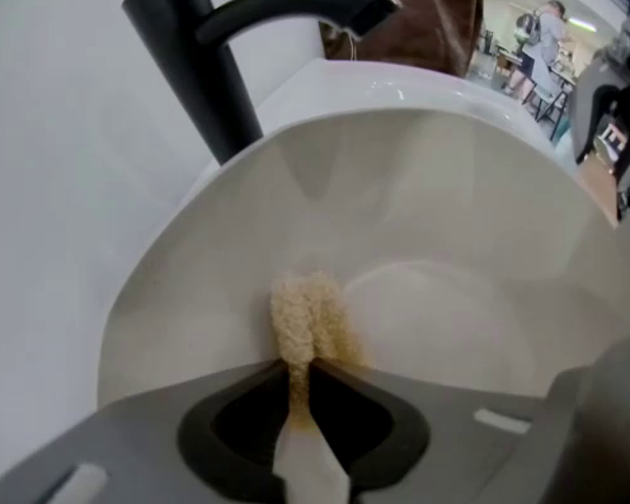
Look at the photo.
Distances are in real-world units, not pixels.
Input: Between the point at <155, 191> and the point at <310, 318>, what's the distance?
Output: About 17.7 cm apart.
Input: From the viewpoint of this shot, is the point at <140, 179> under 21 cm away? Answer yes or no.
Output: Yes
Input: Please report the distance between the lens and the point at <450, 318>.
Output: Estimated at 12.2 cm.
Input: How far off is the point at <343, 283> from whoever took this picture?
Output: I'd say 13.1 cm.
Input: Report the depth value at the point at <357, 254>.
Output: Somewhere near 13.2 cm.
Input: What depth would a depth sensor at the camera report for the point at <155, 191>?
Output: The point at <155, 191> sits about 14.0 cm away.
Input: Find out if the point at <310, 318> is farther than 20 cm from the camera
Answer yes or no.
Output: No
Input: At what distance from the camera does the point at <118, 236> appear?
Output: 11.5 cm or so.
